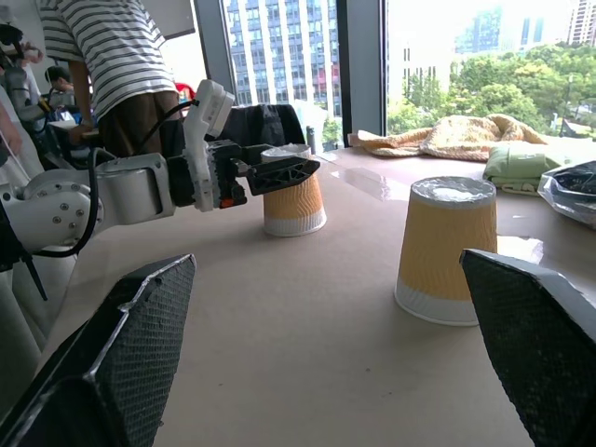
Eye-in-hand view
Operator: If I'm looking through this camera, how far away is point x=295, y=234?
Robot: 39.1 cm
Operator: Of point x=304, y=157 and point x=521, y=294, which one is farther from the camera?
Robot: Point x=304, y=157
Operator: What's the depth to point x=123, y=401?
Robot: 6.3 cm
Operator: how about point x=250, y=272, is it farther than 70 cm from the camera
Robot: No
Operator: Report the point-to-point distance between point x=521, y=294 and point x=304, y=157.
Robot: 30.9 cm
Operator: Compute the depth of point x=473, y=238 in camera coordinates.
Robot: 23.2 cm
